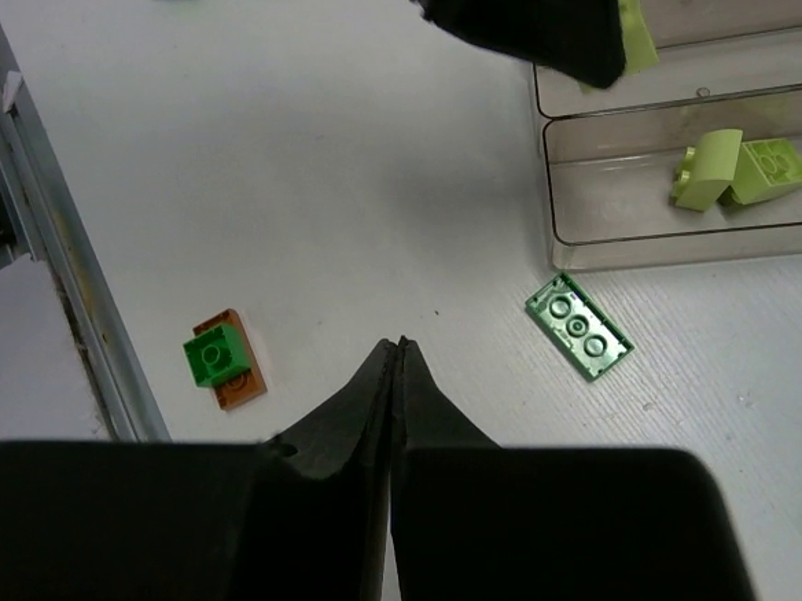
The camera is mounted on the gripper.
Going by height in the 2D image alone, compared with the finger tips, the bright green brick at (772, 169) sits higher.
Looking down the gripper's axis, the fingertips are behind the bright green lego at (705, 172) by 168 millimeters.
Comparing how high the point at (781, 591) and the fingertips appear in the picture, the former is lower.
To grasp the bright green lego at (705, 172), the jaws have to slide right.
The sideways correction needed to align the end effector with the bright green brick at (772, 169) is 215 millimeters to the right.
